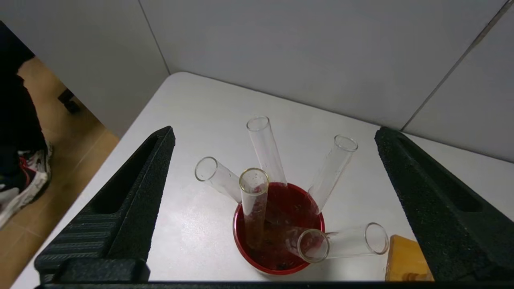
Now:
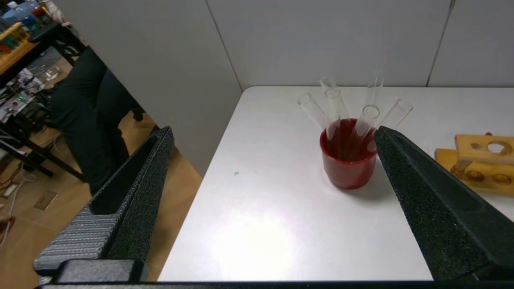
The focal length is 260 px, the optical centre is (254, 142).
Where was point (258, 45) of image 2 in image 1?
[189, 18]
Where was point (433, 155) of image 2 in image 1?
[386, 238]
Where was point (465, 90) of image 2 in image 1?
[441, 148]
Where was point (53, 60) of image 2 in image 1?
out of view
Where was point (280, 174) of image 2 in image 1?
[181, 224]
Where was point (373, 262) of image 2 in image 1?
out of view
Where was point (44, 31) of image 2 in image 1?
out of view
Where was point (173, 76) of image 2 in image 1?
[72, 29]
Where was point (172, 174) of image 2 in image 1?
[96, 137]
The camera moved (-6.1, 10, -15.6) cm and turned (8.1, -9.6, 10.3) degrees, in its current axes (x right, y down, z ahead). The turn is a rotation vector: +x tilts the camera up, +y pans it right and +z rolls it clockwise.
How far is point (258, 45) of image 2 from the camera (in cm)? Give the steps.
In image 1: (189, 18)
Lens distortion: small
Corrected for the turn = (189, 18) rotated by (-8.1, 9.6, -10.3) degrees = (220, 72)
Disparity in x = 220 - 258 = -38 px
Pixels from centre = 220 - 254 = -34 px
Depth = (focal length × move right - pixels from centre × move ahead) / disparity = (260 × (-6.1) - (-34) × (-15.6)) / (-38) = (-1586 - 530.4) / (-38) = -2116.4 / (-38) = 55.7 cm
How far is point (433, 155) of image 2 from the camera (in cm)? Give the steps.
In image 1: (386, 238)
Lens distortion: small
Corrected for the turn = (386, 238) rotated by (-8.1, 9.6, -10.3) degrees = (480, 262)
Disparity in y = 262 - 155 = 107 px
Pixels from centre = 262 - 142 = 120 px
Depth = (focal length × move down - pixels from centre × move ahead) / disparity = (260 × 10 - 120 × (-15.6)) / 107 = (2600 - (-1872)) / 107 = 4472 / 107 = 41.8 cm
